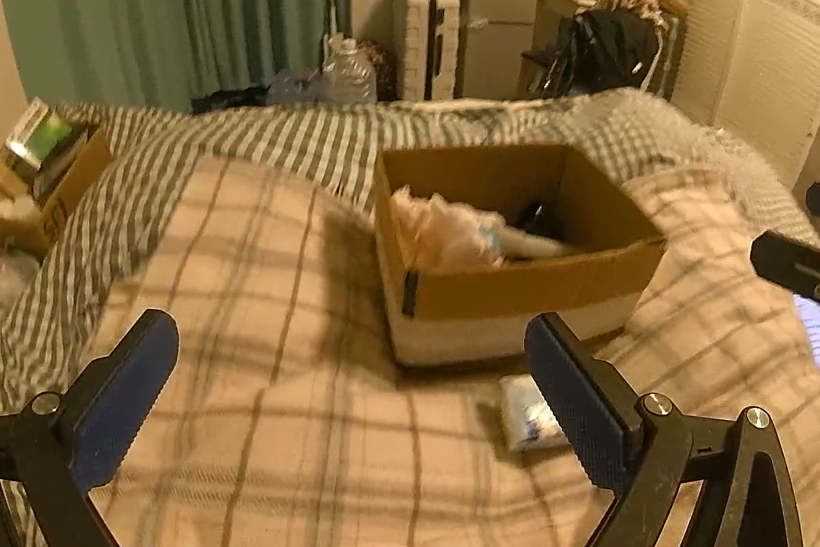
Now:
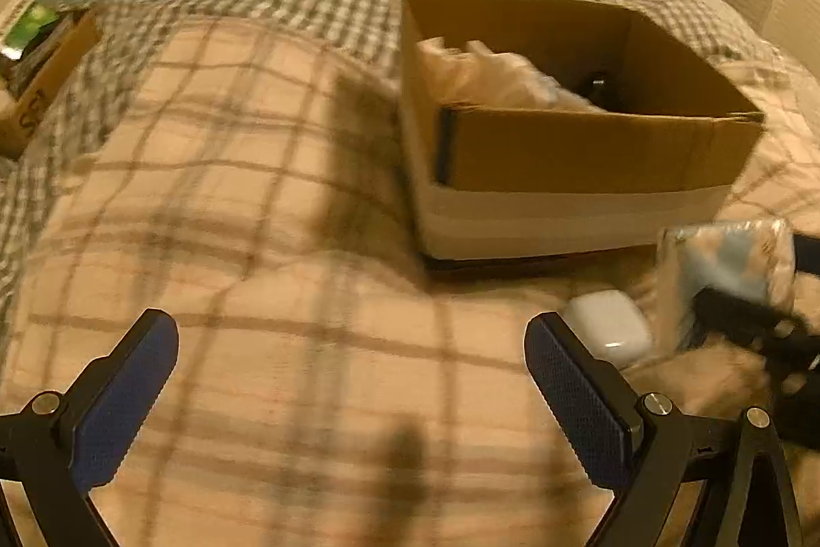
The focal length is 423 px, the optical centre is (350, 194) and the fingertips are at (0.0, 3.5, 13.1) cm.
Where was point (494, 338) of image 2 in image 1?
[447, 417]
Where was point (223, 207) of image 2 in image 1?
[252, 331]
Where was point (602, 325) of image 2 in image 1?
[526, 401]
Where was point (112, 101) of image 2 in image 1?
[140, 228]
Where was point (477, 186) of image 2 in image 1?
[434, 317]
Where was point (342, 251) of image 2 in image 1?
[338, 362]
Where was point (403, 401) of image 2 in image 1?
[386, 459]
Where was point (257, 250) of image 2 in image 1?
[279, 363]
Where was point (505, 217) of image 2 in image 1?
[454, 335]
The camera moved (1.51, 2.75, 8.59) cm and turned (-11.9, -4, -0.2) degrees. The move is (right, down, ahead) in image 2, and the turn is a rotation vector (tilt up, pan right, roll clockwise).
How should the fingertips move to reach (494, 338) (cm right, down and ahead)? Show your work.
In image 1: (447, 417)
Lens distortion: too large to triangulate
Depth ≈ 17.1 cm
Right of the camera ≈ 6.4 cm
Down from the camera ≈ 6.4 cm
From the fingertips = (right, down, depth) - fingertips = (6.4, 6.4, 17.1) - (0.0, 3.5, 13.1) = (6.4, 2.9, 4.0) cm
Between the fingers? no
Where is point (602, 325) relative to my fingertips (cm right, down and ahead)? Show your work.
In image 1: (526, 401)
Lens distortion: too large to triangulate
Depth ≈ 16.3 cm
Right of the camera ≈ 11.6 cm
Down from the camera ≈ 6.0 cm
From the fingertips = (right, down, depth) - fingertips = (11.6, 6.0, 16.3) - (0.0, 3.5, 13.1) = (11.6, 2.5, 3.2) cm
Between the fingers? no
